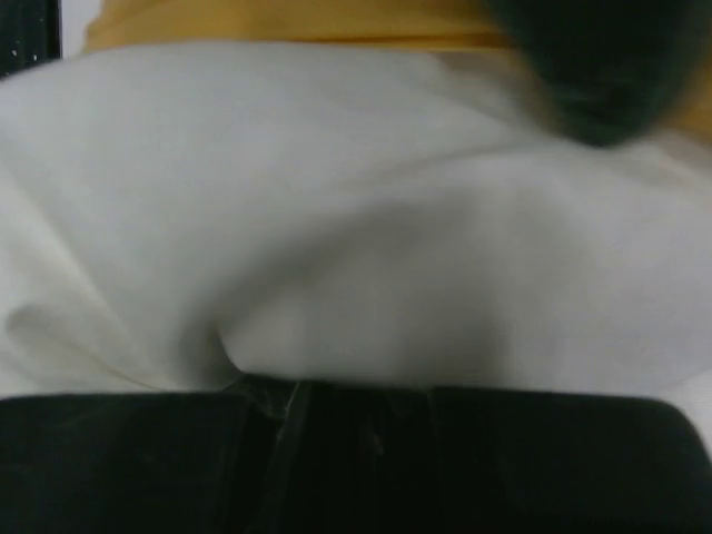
| range point (358,361) to point (31,18) (centimeters) | 37.8 |
| range point (531,474) to point (396,349) (centimeters) | 6.4 |
| range point (36,467) to point (366,347) (centimeters) | 6.9 |
| point (531,474) z-depth (centimeters) | 3.0 |
| point (31,18) distance from viewpoint (centimeters) | 31.2 |
| point (396,349) distance from lens (centimeters) | 9.4 |
